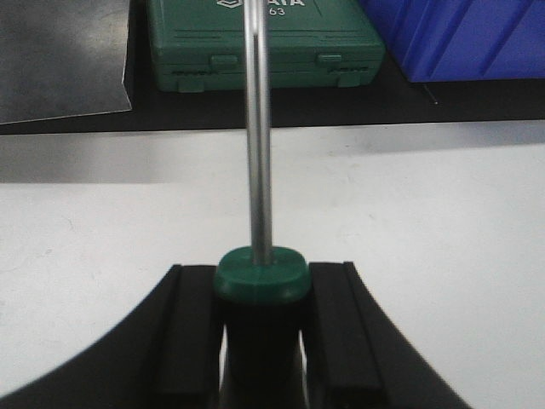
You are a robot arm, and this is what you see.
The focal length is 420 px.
Q1. From this vantage point, how far off is the spot located at (x=60, y=60)? I need it in millimetres.
A1. Approx. 575 millimeters.

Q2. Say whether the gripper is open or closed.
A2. The gripper looks closed, with its jaws around a green-ended tool.

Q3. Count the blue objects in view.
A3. Just one.

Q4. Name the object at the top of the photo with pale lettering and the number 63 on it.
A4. A green plastic case.

Q5. The point at (x=192, y=142) to the point at (x=243, y=177), how far? I need it in millimetres.
A5. Approx. 97 millimeters.

Q6. How far would I have to move to get from the spot located at (x=60, y=60) to the point at (x=185, y=135) in a straight line? I need it in millimetres.
A6. Approx. 192 millimeters.

